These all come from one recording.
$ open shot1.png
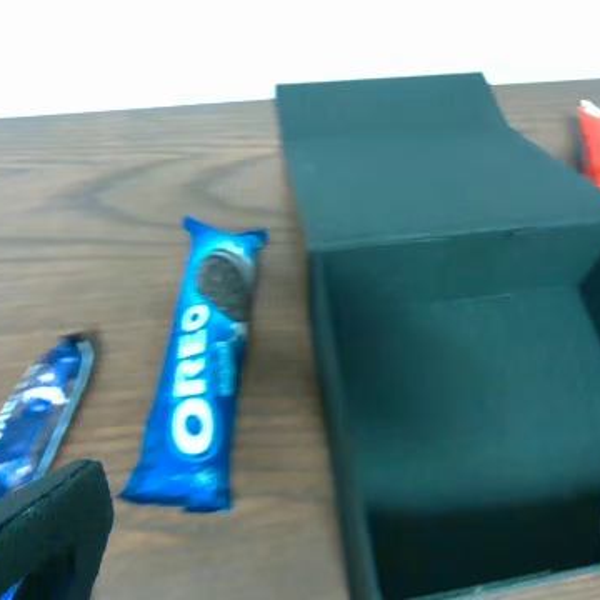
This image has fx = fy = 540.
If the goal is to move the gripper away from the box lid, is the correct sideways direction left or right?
Left.

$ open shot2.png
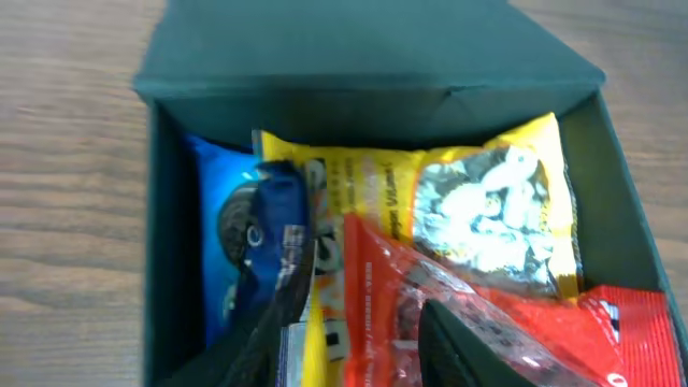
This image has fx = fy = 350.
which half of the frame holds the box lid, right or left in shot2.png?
Left.

